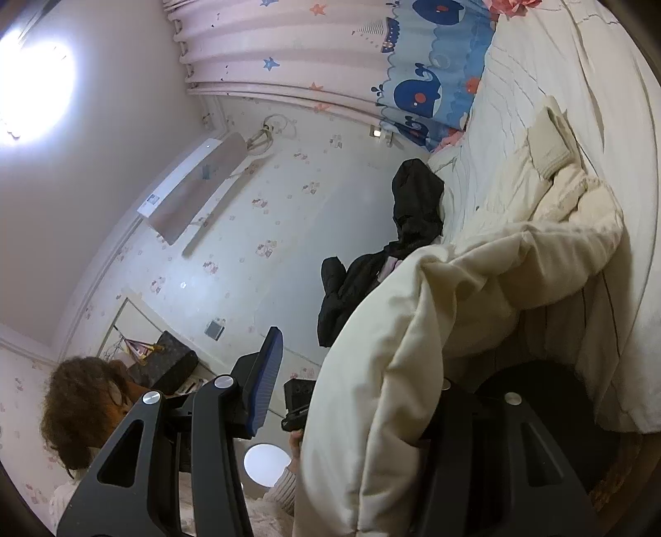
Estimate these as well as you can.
Question: How far does the surface at (347, 57) lie from the point of view of this shot in cm? Leave out the unit.
Answer: 99.0

Question: I'd like the distance from the camera to the surface at (479, 433). I need it in cm. Leave out the unit.
Answer: 6.0

Question: Looking at this photo, is the surface at (338, 60) farther from the camera than the surface at (267, 108)? Answer yes or no.
Answer: no

Question: Where along the depth axis is the surface at (115, 225), counting from the camera in cm? Leave out the unit.
Answer: 152.9

Question: 90 centimeters: is the surface at (238, 241) farther than that from the camera? Answer yes or no.
Answer: yes

